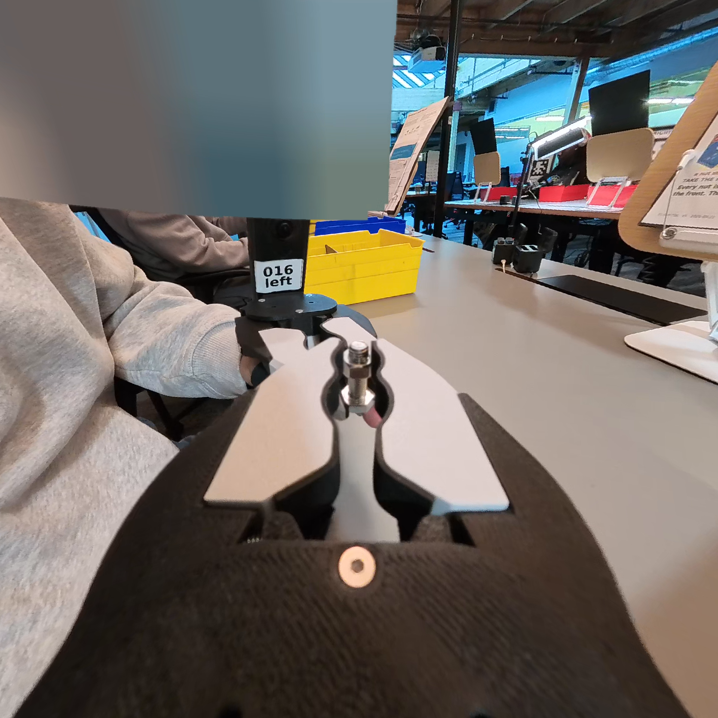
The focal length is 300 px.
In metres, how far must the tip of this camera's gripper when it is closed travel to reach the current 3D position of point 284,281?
0.14

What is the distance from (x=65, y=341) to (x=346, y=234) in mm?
593

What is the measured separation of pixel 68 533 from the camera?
0.18m

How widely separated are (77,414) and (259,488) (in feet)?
0.78

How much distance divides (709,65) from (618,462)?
27.954ft

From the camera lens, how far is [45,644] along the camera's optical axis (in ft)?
0.48

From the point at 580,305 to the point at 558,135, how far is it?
1.97 metres

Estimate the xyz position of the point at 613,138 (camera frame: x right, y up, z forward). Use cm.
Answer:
(131.3, 113.7, 155.4)

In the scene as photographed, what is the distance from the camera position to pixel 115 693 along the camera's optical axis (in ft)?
0.12

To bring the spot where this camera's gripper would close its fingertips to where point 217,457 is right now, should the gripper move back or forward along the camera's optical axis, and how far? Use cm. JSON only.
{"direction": "back", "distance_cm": 7.2}

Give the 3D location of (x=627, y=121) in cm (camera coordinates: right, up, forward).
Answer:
(131.4, 116.2, 147.5)

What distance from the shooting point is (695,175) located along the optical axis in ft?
1.03

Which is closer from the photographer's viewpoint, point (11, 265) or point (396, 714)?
point (396, 714)

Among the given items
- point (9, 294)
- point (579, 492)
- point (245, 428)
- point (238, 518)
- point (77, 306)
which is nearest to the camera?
point (238, 518)

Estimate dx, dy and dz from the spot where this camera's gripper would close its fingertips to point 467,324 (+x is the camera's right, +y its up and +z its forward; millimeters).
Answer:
(174, 48, 337)

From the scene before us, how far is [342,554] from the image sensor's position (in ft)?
0.17

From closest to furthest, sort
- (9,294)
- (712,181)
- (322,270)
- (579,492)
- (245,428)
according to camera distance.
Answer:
(245,428) < (9,294) < (579,492) < (712,181) < (322,270)

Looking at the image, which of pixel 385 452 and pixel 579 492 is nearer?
pixel 385 452

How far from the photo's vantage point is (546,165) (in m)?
3.26

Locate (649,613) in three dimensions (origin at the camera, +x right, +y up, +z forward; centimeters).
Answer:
(15.3, -13.4, 15.9)

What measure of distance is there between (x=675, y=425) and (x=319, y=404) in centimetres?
35.3

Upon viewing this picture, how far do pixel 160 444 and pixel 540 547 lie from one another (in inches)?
12.23

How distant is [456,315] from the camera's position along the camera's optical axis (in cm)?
51.7

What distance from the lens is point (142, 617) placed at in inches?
1.75

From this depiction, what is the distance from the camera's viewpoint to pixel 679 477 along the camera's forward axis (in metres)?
0.23

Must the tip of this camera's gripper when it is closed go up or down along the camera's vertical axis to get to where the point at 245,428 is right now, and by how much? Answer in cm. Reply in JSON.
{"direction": "down", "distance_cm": 2.6}

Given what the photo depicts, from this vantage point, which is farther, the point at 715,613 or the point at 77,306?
the point at 77,306
